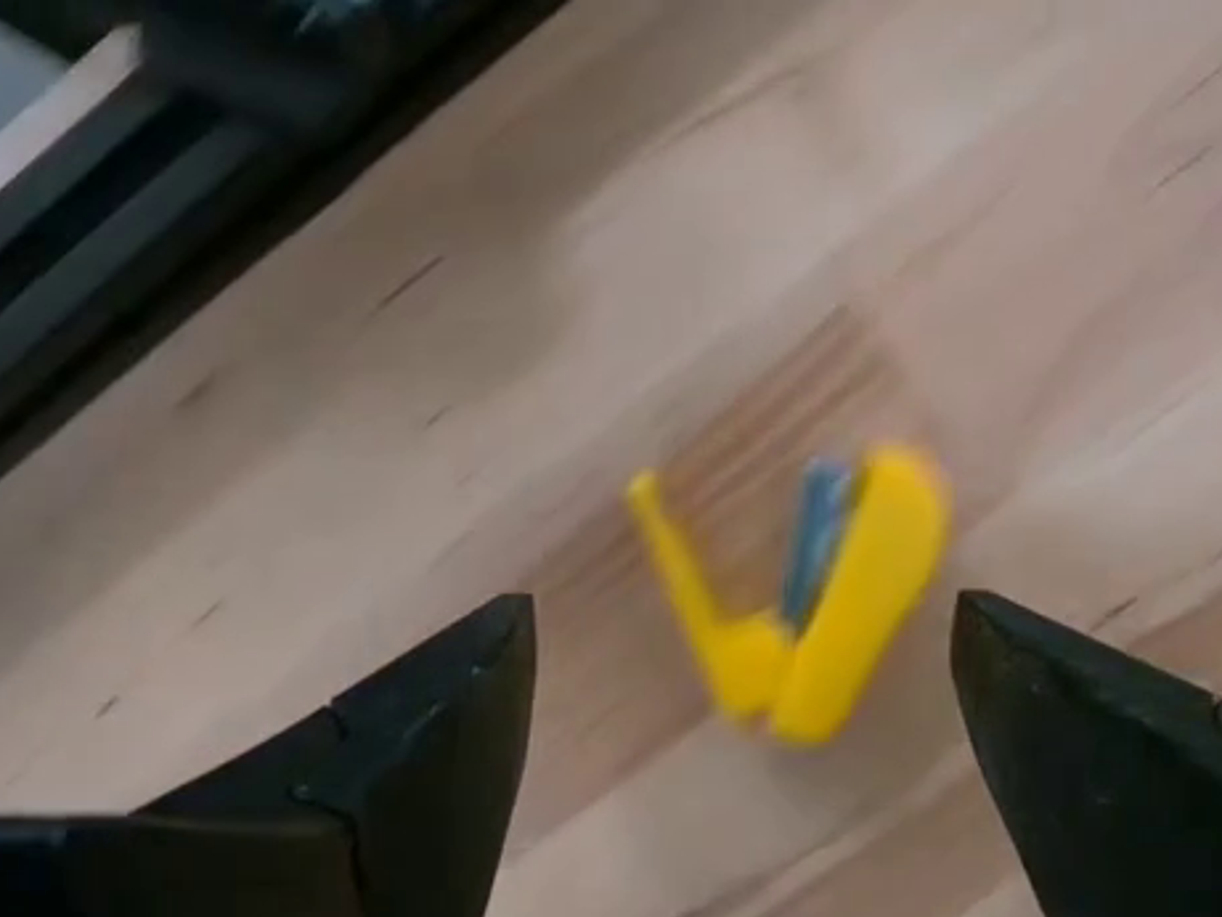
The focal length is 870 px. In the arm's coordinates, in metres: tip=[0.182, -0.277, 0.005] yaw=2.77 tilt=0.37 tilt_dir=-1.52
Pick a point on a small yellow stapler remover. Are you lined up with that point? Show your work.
Small yellow stapler remover: at (799, 594)
Going straight down, the gripper lands at: (752, 618)
Gap right in the picture ≈ 0.006 m
Gap up in the picture ≈ 0.003 m
Picture right, in the arm's axes = (cos(yaw), sin(yaw)) = (cos(2.77), sin(2.77)) = (-0.932, 0.363)
Picture up, in the arm's axes = (-sin(yaw), cos(yaw)) = (-0.363, -0.932)
Move = gap right × picture right + gap up × picture up = 0.006 × (-0.932, 0.363) + 0.003 × (-0.363, -0.932) = (-0.007, -0.001) m
Goal = tip + move = (0.182, -0.277) + (-0.007, -0.001) = (0.175, -0.278) m
Distance to move = √((-0.007)² + (-0.001)²) = 0.007 m
Lined up (within 0.02 m)? 0.007 < 0.02, so yes
